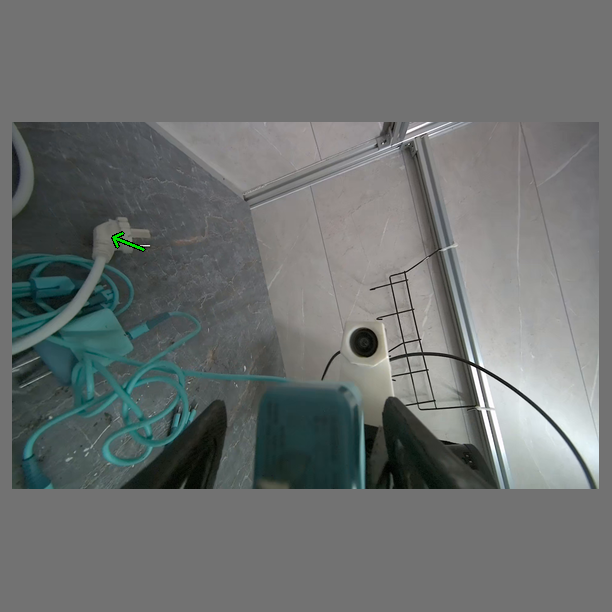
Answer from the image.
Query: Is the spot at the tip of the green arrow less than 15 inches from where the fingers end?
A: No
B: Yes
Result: B
